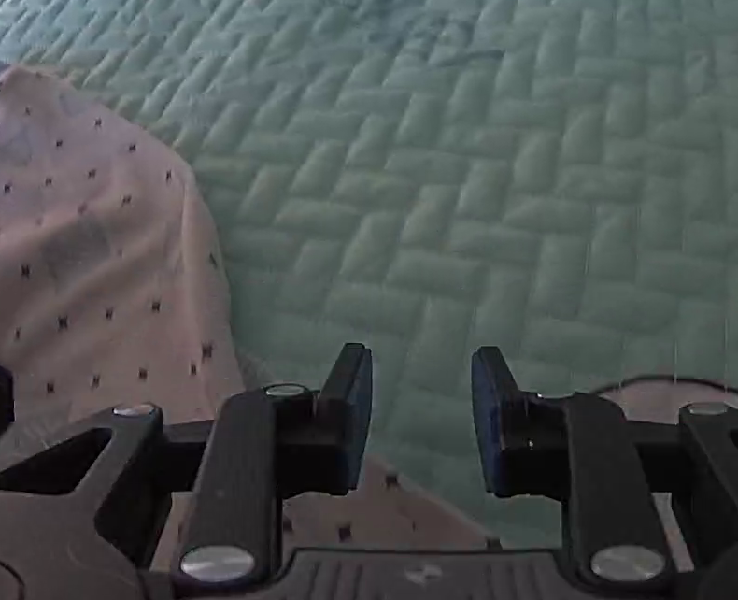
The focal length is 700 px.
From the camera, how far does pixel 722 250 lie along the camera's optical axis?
0.211m

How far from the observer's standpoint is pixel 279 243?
238 millimetres

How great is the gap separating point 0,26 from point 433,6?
10.54 inches

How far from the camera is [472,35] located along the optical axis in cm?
28.8

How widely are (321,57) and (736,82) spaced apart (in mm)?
181

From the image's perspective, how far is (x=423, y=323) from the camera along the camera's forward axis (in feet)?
0.699

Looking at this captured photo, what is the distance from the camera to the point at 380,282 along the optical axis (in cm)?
22.3

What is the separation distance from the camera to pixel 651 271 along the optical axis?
211mm

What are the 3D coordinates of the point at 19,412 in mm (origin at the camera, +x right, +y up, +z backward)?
(-118, -41, -213)

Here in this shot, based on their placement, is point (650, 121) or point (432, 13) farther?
point (432, 13)

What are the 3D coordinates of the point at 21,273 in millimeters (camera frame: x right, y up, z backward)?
(-135, 6, -247)

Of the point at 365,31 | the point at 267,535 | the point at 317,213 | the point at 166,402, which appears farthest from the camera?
the point at 365,31

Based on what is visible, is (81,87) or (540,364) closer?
(540,364)

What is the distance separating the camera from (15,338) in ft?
0.756

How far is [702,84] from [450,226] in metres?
0.126

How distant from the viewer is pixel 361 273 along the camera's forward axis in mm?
226

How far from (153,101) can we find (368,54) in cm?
9.9

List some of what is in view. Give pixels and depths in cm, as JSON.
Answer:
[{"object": "mint quilt", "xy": [613, 73], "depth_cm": 26.2}]
